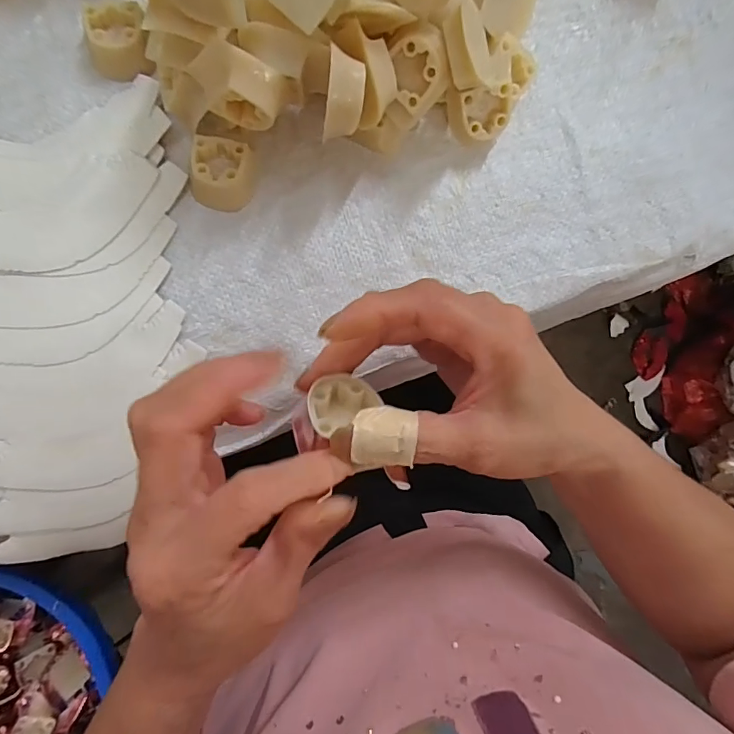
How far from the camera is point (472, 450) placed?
0.164m

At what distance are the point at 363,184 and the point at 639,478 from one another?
223 millimetres

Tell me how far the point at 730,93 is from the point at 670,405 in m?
0.935

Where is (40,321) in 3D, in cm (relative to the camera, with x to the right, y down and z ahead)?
(-18.0, -2.5, 24.1)

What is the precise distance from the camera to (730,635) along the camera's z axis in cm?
22.4

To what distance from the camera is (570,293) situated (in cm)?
29.2

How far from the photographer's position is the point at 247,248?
26.5 cm

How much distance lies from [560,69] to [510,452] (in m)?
0.281

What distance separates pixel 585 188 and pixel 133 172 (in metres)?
0.285

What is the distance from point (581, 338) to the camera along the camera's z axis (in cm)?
106.7

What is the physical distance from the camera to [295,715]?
8.32 inches

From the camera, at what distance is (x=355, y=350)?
0.598 ft

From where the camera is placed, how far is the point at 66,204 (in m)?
0.245

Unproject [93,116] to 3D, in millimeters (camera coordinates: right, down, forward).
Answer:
(-159, -146, 254)

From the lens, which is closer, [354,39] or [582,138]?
[354,39]

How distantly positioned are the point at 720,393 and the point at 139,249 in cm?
118.9

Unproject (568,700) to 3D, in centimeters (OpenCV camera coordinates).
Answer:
(8.4, 13.8, 18.1)

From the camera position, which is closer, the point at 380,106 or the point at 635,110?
the point at 380,106

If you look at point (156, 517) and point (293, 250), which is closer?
point (156, 517)

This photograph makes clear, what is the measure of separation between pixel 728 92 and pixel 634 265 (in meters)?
0.151

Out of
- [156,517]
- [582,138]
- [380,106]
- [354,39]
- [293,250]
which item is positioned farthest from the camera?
[582,138]

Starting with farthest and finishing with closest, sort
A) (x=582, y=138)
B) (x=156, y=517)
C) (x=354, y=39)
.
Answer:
(x=582, y=138) > (x=354, y=39) > (x=156, y=517)

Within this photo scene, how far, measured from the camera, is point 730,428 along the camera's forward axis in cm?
97.7
